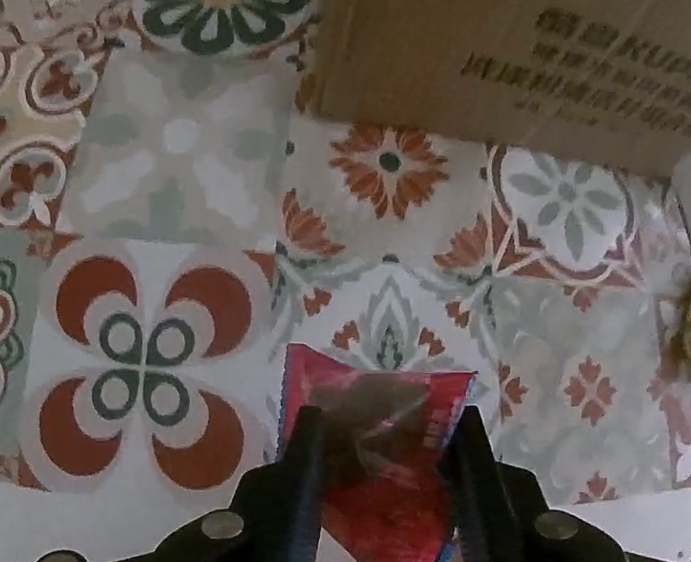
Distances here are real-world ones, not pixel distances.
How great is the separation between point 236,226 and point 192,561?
0.165 meters

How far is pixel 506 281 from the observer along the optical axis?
234 mm

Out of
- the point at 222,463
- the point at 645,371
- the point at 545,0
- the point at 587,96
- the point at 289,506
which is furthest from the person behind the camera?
the point at 645,371

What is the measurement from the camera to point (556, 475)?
0.208m

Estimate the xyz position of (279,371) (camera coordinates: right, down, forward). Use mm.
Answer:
(-25, 34, 202)

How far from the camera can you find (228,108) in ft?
0.780

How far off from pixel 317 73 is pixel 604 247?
0.161 metres

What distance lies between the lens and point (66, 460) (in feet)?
0.574

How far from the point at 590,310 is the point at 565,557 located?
0.194m

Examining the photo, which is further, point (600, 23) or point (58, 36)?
point (58, 36)

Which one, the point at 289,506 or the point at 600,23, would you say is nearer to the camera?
the point at 289,506

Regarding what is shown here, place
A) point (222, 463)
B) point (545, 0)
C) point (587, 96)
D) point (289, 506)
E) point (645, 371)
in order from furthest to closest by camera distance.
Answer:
point (645, 371) > point (587, 96) > point (222, 463) > point (545, 0) > point (289, 506)

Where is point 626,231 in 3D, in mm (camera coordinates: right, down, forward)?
(146, -26, 260)

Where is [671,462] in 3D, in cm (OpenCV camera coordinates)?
(15.4, 8.7, 22.0)

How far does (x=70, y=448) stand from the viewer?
0.580ft

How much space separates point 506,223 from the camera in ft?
0.804

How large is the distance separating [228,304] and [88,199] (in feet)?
0.249

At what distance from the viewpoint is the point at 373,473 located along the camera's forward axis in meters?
0.110

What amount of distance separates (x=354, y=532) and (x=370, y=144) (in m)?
0.178

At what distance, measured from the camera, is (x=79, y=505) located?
0.170m

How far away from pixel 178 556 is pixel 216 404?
12.8 centimetres

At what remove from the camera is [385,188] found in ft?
0.782

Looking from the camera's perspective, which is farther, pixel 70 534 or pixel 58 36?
pixel 58 36
